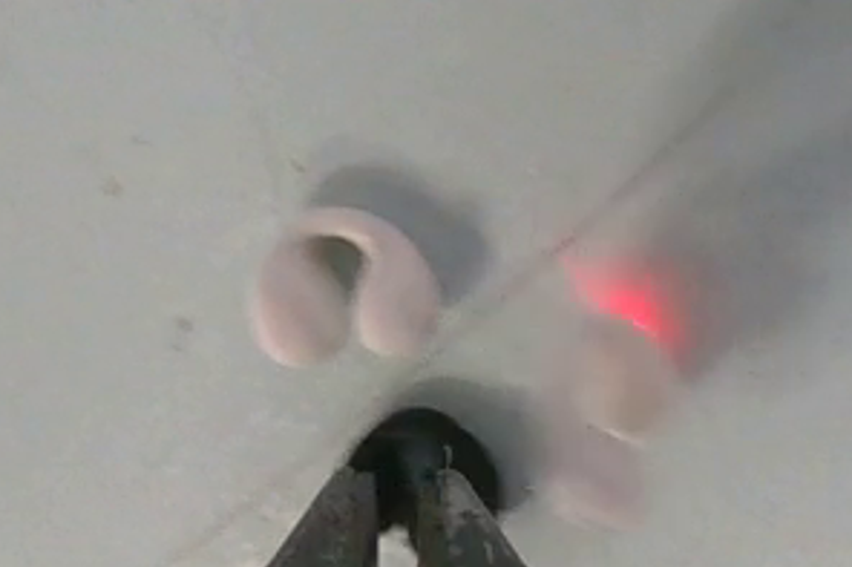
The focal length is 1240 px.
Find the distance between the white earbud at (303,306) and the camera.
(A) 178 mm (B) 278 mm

A

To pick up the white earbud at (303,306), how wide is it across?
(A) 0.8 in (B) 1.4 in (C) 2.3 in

A

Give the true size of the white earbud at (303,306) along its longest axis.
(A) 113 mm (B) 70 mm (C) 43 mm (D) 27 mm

D

